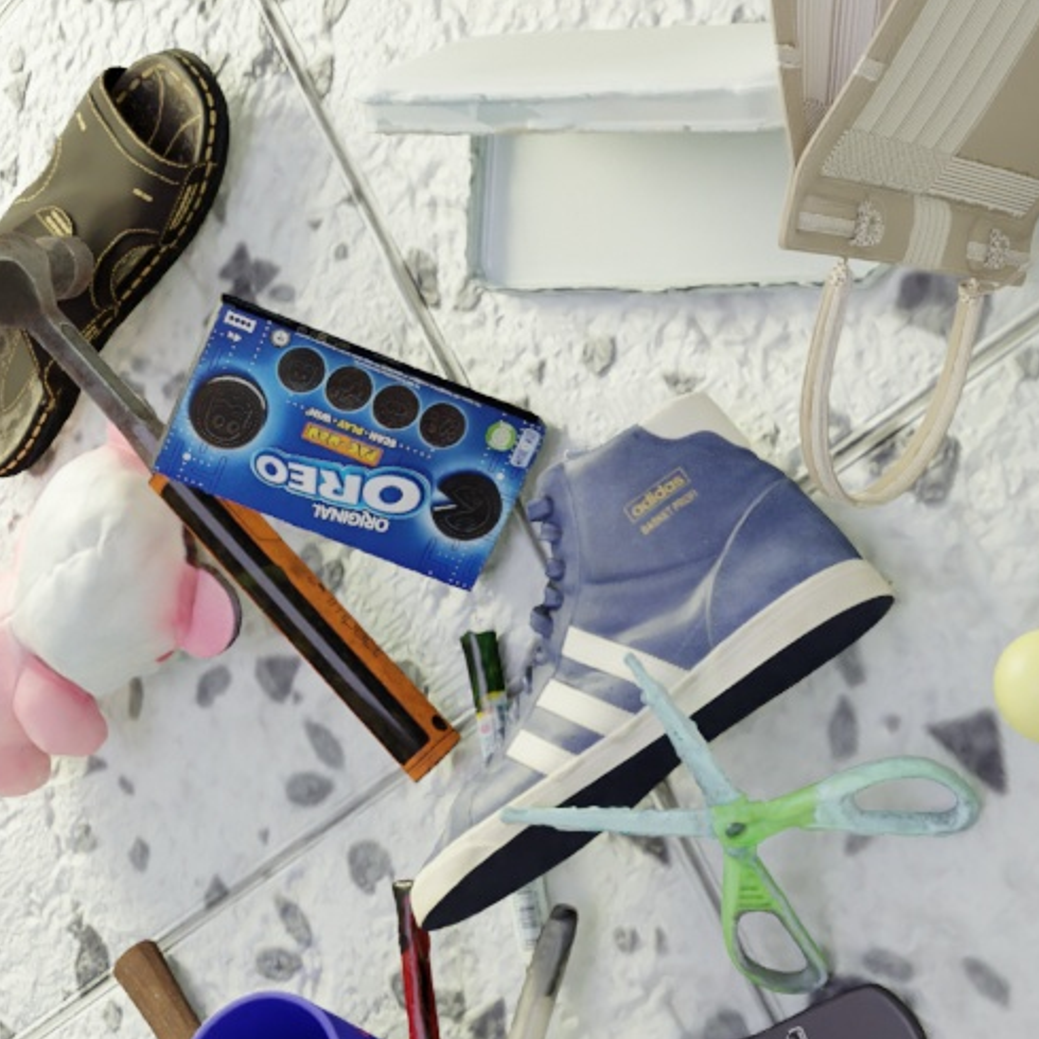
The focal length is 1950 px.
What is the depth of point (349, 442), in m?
0.815
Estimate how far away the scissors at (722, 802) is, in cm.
70.3
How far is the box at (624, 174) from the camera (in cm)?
77.7
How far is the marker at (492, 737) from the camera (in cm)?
83.1
